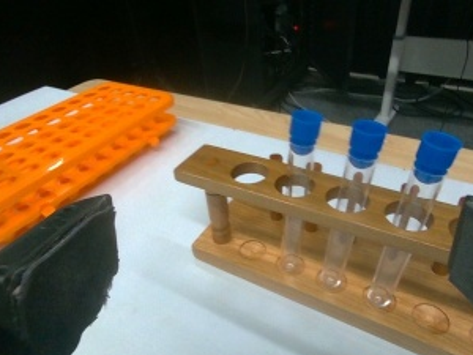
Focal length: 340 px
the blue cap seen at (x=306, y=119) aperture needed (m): 0.014
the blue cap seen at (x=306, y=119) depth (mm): 171
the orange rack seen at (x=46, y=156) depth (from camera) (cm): 31.7
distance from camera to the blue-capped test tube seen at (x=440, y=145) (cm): 14.4
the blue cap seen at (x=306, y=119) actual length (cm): 2.2
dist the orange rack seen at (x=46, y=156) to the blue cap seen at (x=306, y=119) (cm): 26.1
